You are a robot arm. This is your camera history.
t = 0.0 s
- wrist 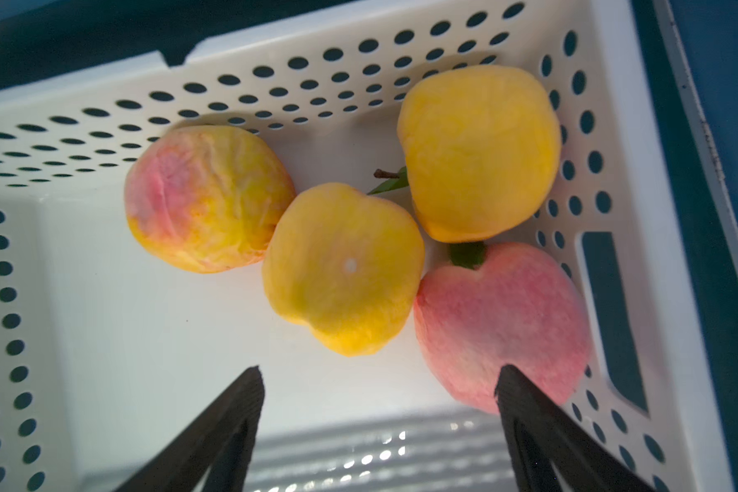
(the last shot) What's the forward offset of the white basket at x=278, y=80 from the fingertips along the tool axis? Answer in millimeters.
76 millimeters
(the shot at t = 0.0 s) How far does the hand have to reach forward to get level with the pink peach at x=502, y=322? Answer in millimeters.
24 millimeters
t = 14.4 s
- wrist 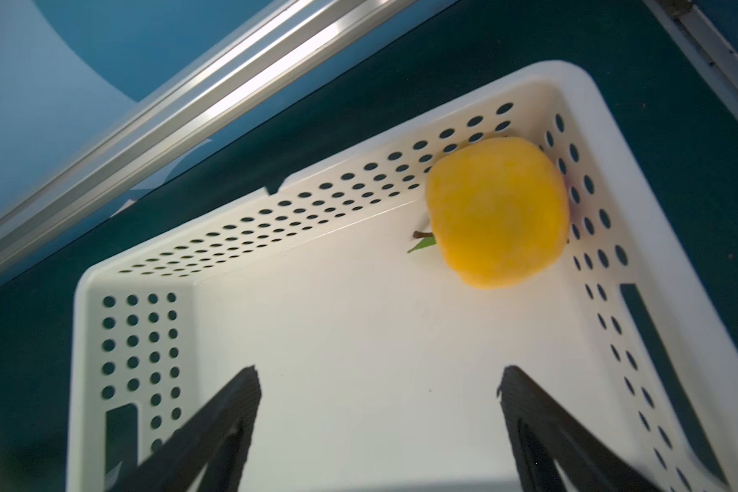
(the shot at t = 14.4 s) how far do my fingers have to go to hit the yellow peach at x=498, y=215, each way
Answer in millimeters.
Right: 57 millimeters, up: 34 millimeters and forward: 59 millimeters
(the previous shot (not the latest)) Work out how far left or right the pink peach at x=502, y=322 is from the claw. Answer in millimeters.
Right: 51 millimeters
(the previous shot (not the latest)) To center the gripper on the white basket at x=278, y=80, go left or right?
Left
